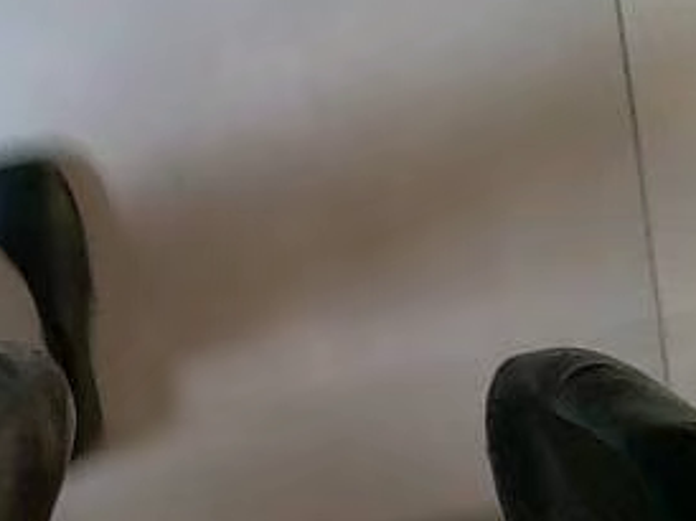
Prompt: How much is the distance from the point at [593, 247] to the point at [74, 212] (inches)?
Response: roughly 12.7 inches

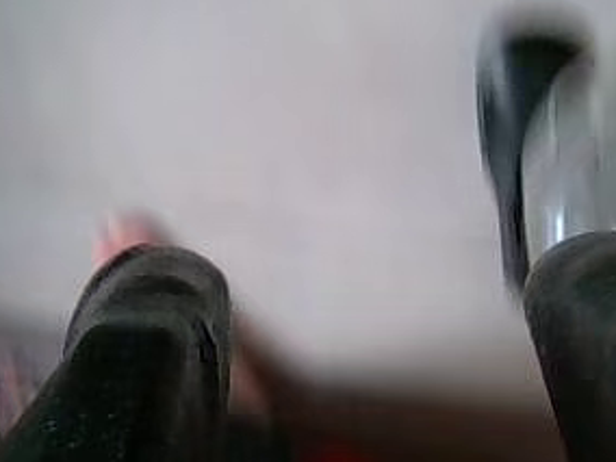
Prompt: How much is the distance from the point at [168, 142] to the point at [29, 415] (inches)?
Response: roughly 23.0 inches

